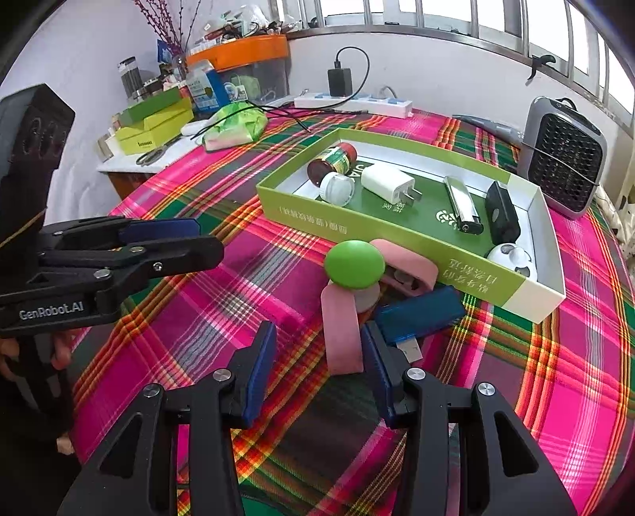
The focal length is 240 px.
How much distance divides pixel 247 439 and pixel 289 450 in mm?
23

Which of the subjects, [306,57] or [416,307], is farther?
[306,57]

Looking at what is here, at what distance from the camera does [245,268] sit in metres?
0.177

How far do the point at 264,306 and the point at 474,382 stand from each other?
0.452 feet

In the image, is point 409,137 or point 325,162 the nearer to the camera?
point 325,162

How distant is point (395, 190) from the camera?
190 millimetres

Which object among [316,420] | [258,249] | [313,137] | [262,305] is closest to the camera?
[316,420]

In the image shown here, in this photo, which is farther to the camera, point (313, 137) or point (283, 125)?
point (283, 125)

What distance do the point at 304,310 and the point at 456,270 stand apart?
9.8 cm

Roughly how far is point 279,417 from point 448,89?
27.65 inches

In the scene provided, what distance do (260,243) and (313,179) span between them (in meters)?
0.084

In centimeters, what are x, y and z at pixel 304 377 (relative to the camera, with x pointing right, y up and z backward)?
(-0.6, -6.0, -12.2)

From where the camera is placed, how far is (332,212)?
0.520 feet

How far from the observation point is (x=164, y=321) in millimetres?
153

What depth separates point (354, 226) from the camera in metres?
0.157

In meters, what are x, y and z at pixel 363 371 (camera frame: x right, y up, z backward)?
(0.023, -0.052, -0.111)

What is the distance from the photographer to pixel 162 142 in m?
0.460

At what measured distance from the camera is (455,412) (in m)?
0.061

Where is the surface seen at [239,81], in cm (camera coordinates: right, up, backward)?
(-20.6, 50.0, -49.5)

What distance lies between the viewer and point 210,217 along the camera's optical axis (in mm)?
225

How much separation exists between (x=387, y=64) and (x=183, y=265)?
2.214 feet

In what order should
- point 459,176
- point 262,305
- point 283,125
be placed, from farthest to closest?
point 283,125 → point 459,176 → point 262,305

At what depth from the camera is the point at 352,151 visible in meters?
0.229
